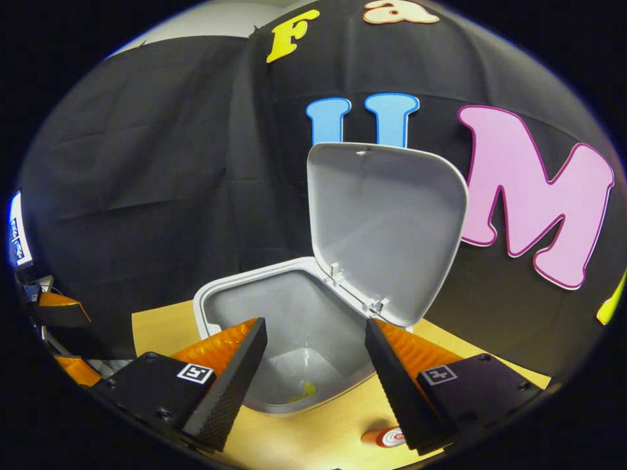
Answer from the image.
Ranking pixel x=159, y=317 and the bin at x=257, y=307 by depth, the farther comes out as pixel x=159, y=317.
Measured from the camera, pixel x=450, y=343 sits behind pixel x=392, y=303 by 21 centimetres.
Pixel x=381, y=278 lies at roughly 21 centimetres from the camera.
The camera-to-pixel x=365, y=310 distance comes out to 23 centimetres.
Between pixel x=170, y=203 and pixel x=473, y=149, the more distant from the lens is pixel x=170, y=203.
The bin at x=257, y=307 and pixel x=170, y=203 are 74 centimetres apart.
